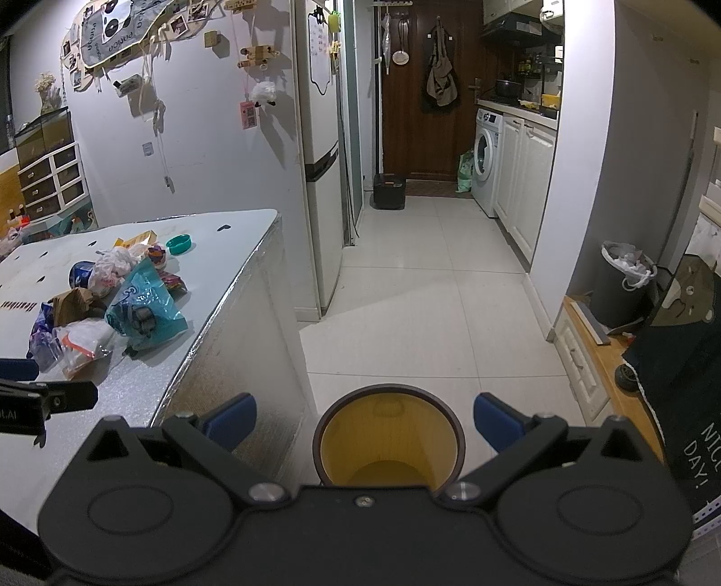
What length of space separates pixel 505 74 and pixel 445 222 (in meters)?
1.706

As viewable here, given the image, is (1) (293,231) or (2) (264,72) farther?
(1) (293,231)

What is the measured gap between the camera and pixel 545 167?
1420 millimetres

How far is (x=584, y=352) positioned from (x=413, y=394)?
0.887m

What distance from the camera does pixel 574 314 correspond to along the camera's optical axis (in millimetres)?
1182

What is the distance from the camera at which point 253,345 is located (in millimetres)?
516

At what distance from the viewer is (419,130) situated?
2.804 m

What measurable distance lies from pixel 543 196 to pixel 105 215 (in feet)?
7.360

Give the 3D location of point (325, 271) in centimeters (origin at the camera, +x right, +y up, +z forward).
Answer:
(-19.2, 18.9, 149.8)

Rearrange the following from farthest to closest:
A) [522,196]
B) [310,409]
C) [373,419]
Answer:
[522,196] → [310,409] → [373,419]

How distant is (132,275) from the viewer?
1.165 feet

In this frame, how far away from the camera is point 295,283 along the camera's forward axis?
144.0 centimetres

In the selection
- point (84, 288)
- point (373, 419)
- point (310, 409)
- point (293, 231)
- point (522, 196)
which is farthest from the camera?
point (522, 196)

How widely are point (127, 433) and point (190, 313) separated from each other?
0.381m

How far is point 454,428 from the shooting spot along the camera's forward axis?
0.540 meters

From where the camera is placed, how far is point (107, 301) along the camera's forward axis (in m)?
0.384

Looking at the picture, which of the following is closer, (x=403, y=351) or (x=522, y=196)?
(x=403, y=351)

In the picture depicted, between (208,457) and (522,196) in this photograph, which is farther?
(522,196)

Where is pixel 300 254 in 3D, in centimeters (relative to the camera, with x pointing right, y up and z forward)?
(-28.0, 24.0, 135.4)

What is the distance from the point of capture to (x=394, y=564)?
3.9cm

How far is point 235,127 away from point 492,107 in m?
2.059

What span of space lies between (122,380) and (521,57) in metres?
3.488

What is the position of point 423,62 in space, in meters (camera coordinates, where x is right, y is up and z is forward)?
(0.500, 2.260, 2.378)
